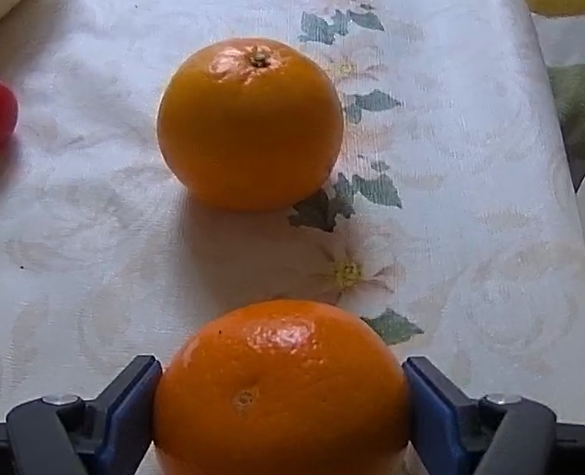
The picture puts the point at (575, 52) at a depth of 439 millimeters.
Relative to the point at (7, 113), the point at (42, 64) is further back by 39 millimeters.
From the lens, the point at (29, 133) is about 233 millimeters away.
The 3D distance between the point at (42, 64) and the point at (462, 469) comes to 240 millimeters.
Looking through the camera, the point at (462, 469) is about 92 millimeters away.
